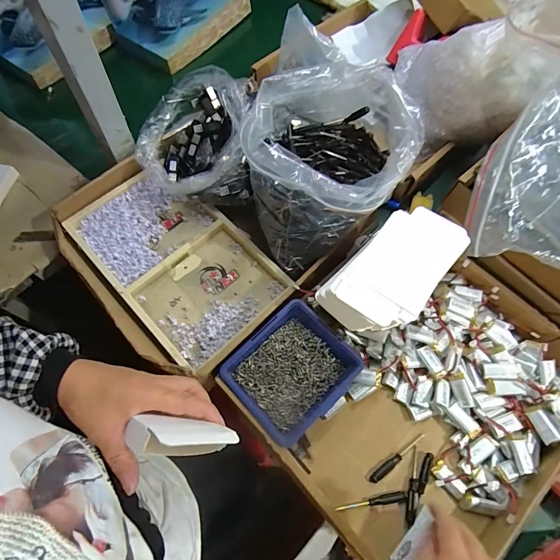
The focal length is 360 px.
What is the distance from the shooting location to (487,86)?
1.692 feet

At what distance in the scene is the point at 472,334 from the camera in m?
0.49

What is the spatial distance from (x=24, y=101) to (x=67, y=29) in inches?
19.01

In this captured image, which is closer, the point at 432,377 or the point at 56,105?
the point at 432,377

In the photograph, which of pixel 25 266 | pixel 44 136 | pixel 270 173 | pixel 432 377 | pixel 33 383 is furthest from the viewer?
pixel 44 136

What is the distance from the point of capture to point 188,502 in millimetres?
355

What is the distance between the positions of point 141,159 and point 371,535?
0.60 meters

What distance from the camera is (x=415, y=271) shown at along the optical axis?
43.9 centimetres

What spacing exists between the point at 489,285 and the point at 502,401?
0.505ft

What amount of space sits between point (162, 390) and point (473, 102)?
563mm

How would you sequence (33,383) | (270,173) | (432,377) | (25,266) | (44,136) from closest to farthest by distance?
(33,383) < (270,173) < (432,377) < (25,266) < (44,136)

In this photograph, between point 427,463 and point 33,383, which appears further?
point 427,463

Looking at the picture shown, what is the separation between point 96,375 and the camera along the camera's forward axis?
0.32 meters

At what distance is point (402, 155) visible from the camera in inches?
16.03

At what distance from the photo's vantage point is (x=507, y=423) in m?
0.47

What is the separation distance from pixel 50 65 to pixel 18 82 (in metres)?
0.10

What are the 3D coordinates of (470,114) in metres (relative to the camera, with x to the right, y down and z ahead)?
(0.283, -0.248, 0.549)

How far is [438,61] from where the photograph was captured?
0.57m

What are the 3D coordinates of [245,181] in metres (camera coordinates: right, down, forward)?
(-0.054, -0.152, 0.554)

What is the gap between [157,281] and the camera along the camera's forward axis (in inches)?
21.27

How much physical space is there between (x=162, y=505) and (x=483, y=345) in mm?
428

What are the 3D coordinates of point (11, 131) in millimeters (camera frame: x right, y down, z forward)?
(-519, -288, 673)

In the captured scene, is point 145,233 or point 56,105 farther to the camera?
point 56,105
